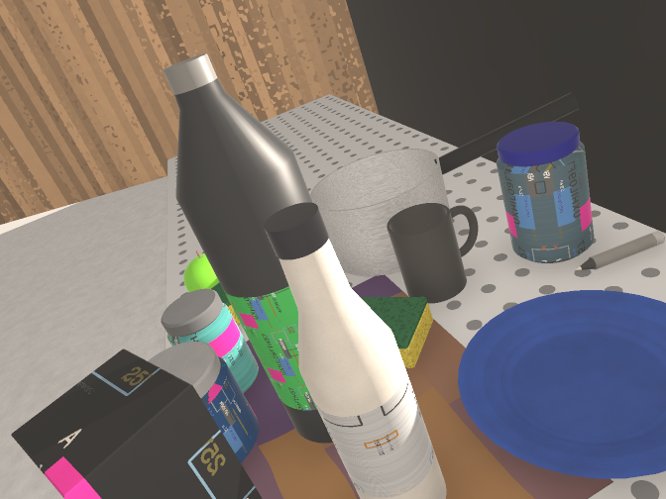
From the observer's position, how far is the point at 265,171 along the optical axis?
1.103ft

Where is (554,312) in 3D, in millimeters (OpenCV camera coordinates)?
(198, 56, 464)

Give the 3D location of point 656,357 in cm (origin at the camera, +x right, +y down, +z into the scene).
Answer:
(24.8, 8.3, 39.7)

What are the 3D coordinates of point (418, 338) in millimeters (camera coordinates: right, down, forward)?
(81, 83, 491)

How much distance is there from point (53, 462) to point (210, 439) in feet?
0.22

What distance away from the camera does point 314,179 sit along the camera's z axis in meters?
1.01

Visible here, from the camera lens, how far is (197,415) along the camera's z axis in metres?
0.25

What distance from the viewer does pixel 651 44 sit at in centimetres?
62.1

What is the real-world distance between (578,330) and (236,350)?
31.3 centimetres

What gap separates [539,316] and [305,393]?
0.723ft

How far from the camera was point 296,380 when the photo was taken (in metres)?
0.41

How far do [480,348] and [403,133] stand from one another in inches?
27.84

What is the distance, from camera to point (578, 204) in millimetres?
511

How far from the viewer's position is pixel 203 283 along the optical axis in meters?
0.68

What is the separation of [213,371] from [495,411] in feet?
0.73

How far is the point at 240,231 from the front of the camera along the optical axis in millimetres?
342

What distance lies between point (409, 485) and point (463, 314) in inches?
8.99

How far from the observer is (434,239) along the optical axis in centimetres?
51.7
